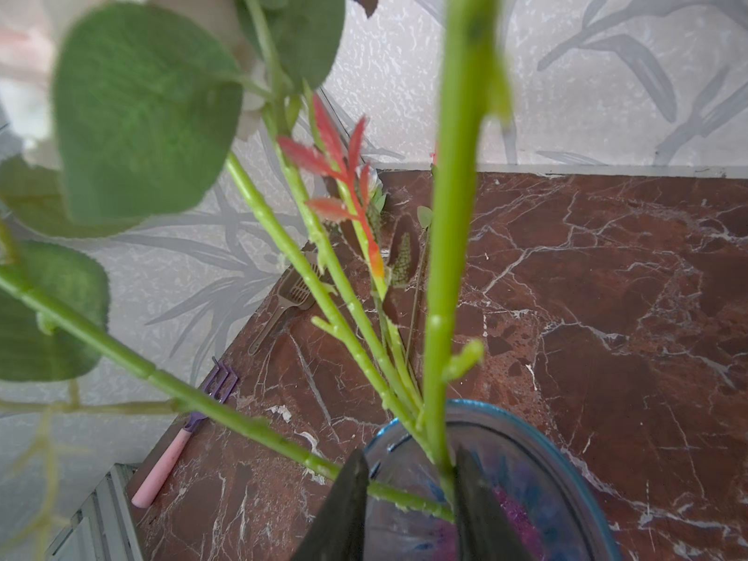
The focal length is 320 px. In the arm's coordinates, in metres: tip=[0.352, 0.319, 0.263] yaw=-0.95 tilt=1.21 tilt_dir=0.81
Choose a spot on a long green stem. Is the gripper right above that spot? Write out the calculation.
Long green stem: pixel (403, 499)
Spot straight below the gripper: (532, 529)
Gap right in the image: about -0.020 m
Gap up in the image: about -0.003 m
Image right, in the arm's axes = (cos(yaw), sin(yaw)) = (cos(-0.95), sin(-0.95)) = (0.582, -0.813)
Image up, in the arm's axes = (-sin(yaw), cos(yaw)) = (0.813, 0.582)
Move = gap right * image right + gap up * image up = -0.020 * (0.582, -0.813) + (-0.003) * (0.813, 0.582) = (-0.014, 0.015) m
Goal = tip + move = (0.352, 0.319) + (-0.014, 0.015) = (0.338, 0.334) m
Length of the move = sqrt((-0.014)^2 + 0.015^2) = 0.021 m
Lined up (within 0.02 m)? 0.021 >= 0.02, so no
